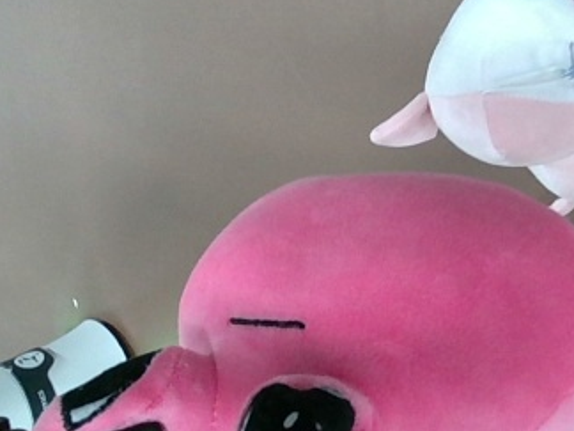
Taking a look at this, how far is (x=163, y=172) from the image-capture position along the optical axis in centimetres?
84.5

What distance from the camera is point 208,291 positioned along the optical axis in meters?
0.20

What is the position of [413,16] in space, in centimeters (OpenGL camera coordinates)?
(10.4, 16.2, -55.7)

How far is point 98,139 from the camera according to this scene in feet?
3.06

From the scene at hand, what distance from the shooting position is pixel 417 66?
56.4 centimetres

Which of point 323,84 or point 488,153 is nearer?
point 488,153

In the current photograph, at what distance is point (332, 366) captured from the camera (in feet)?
0.59

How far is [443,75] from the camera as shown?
1.191 ft

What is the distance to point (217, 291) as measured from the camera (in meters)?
0.20

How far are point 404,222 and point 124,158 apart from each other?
28.59 inches

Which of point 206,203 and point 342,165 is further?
point 206,203

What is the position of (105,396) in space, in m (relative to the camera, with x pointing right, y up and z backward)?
(-0.049, -0.050, -0.192)

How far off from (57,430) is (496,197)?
153 millimetres

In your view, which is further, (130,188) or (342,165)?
(130,188)

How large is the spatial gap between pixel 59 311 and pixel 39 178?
222 millimetres

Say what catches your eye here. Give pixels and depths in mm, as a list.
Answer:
- toy (394, 357): 187 mm

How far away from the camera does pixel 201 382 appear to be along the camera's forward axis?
0.617ft
